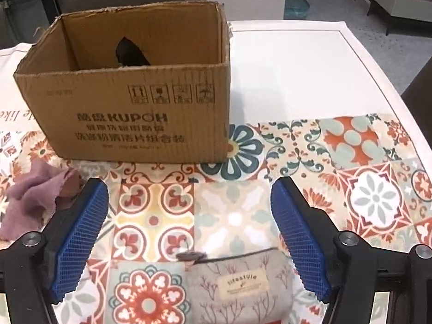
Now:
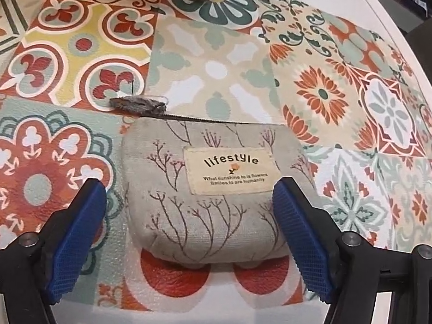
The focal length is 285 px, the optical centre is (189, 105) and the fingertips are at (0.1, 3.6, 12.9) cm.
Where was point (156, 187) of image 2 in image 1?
[203, 300]
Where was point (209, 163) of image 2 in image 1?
[229, 283]
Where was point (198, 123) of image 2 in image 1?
[224, 261]
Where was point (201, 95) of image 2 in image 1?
[227, 240]
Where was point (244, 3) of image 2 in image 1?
[253, 149]
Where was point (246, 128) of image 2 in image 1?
[251, 257]
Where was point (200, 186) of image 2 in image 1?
[224, 295]
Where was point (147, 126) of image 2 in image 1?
[197, 269]
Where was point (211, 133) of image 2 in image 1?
[231, 265]
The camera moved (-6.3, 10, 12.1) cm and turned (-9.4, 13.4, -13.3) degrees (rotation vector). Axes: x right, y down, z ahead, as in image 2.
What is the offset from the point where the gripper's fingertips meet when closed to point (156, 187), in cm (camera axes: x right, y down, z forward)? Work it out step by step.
Same point in image 1: (203, 300)
Lens distortion: too large to triangulate
Depth by eye ≈ 11.4 cm
Right of the camera = (x - centre x) · depth / focal length = (156 - 189) · 11.4 / 285 = -1.3 cm
Down from the camera = (y - centre y) · depth / focal length = (187 - 105) · 11.4 / 285 = 3.3 cm
From the fingertips = (right, down, depth) - fingertips = (-1.3, 3.3, 11.4) - (0.1, 3.6, 12.9) = (-1.4, -0.3, -1.5) cm
Between the fingers? yes
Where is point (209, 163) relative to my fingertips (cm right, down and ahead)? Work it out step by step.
Same point in image 1: (229, 283)
Lens distortion: significant, but it mostly cancels in the depth
Without the rotation = (229, 283) rotated by (9.4, -13.4, 13.3) degrees = (128, 222)
Disparity in x = 128 - 209 = -81 px
Pixels from centre = 128 - 189 = -61 px
Depth = (focal length · move right - pixels from centre · move ahead) / disparity = (285 · (-6.3) - (-61) · 12.1) / (-81) = (-1795.5 - (-738.1)) / (-81) = -1057.4 / (-81) = 13.1 cm
Right of the camera = (x - centre x) · depth / focal length = (209 - 189) · 13.1 / 285 = 0.9 cm
Down from the camera = (y - centre y) · depth / focal length = (163 - 105) · 13.1 / 285 = 2.7 cm
From the fingertips = (right, down, depth) - fingertips = (0.9, 2.7, 13.1) - (0.1, 3.6, 12.9) = (0.8, -0.9, 0.2) cm
Between the fingers? yes
